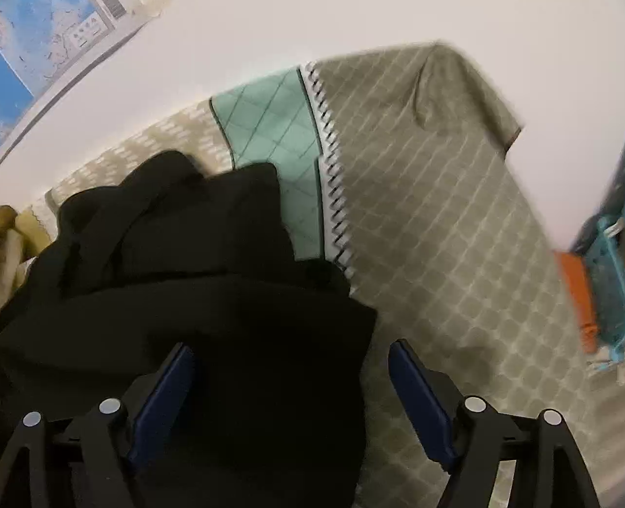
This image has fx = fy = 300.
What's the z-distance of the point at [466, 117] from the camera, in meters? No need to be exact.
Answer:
Approximately 0.21 meters.
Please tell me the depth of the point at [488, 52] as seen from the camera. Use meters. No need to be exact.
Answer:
It's roughly 0.19 meters from the lens.
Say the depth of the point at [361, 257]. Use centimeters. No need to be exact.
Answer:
It's about 16 centimeters away.
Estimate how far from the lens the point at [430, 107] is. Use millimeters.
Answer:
Somewhere near 213 millimeters.
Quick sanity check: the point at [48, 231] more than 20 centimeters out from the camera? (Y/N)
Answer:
Y
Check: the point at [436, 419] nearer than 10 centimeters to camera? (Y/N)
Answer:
Y
